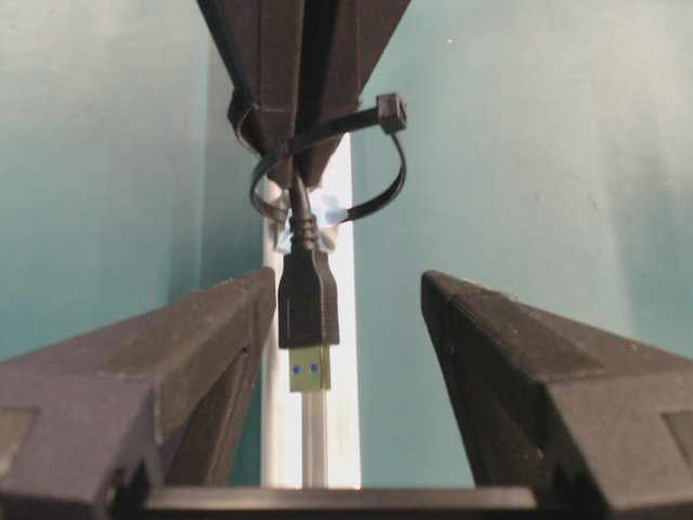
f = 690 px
**Question:** Which is closer: the spot at pixel (54, 421), the spot at pixel (142, 281)?
**Answer:** The spot at pixel (54, 421).

**Question:** Camera-to-spot at pixel (49, 187) range in centimetres?
**Answer:** Around 24 cm.

**Question:** Say whether the spot at pixel (615, 486) is located less than 3.9 cm from the camera that shot this. Return a boolean.
**Answer:** False

**Question:** Which sits further from the lens, the spot at pixel (341, 198) or the spot at pixel (199, 80)?
**Answer:** The spot at pixel (199, 80).

**Question:** Estimate how far the spot at pixel (54, 421) lies from the spot at pixel (615, 486) in the physical scene. (Unit: centimetres)
**Answer:** Around 6 cm.

**Question:** Looking at this photo, what's the depth of the spot at pixel (125, 210) in centimetres?
**Answer:** Around 24 cm.

